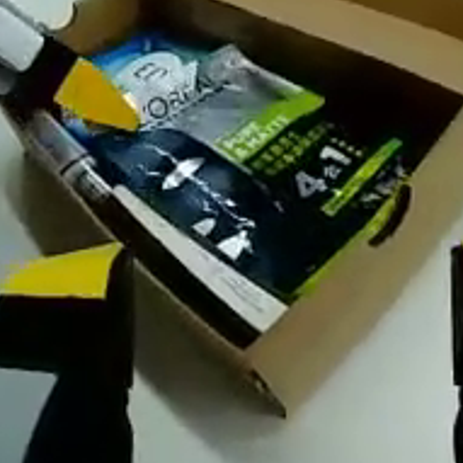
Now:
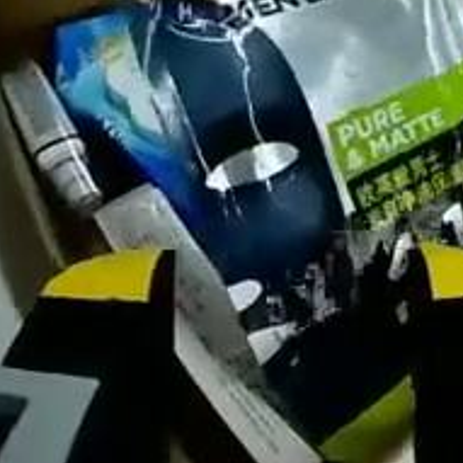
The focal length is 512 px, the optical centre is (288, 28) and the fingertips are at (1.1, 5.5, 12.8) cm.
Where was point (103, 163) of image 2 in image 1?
[107, 171]
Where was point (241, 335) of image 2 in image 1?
[213, 247]
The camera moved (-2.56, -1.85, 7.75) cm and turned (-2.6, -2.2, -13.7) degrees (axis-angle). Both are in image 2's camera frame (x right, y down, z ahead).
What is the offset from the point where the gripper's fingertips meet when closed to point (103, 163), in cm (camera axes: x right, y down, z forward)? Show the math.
In image 1: (107, 171)
Lens distortion: large, but it has little effect on this depth
Without the rotation = (107, 171) rotated by (2.6, 2.2, 13.7) degrees = (105, 101)
Shift in y = 101 − 163 = -62 px
Pixels from centre = 101 − 28 = 73 px
Depth = (focal length × move down − pixels from centre × move ahead) / shift = (512 × (-1.85) − 73 × 7.75) / (-62) = (-947.2 − 565.75) / (-62) = -1512.95 / (-62) = 24.4 cm
Right of the camera ≈ -9.5 cm
Down from the camera ≈ 7.0 cm
Offset = (right, down, depth) − fingertips = (-9.5, 7.0, 24.4) − (1.1, 5.5, 12.8) = (-10.6, 1.5, 11.6) cm
If I closed now, would that point be between the fingertips? no
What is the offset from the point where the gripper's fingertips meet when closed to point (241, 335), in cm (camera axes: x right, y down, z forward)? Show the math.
In image 1: (213, 247)
Lens distortion: too large to triangulate
Depth ≈ 13.3 cm
Right of the camera ≈ -1.4 cm
Down from the camera ≈ 9.2 cm
Offset = (right, down, depth) − fingertips = (-1.4, 9.2, 13.3) − (1.1, 5.5, 12.8) = (-2.5, 3.7, 0.5) cm
If I closed now, would that point be between the fingertips? no
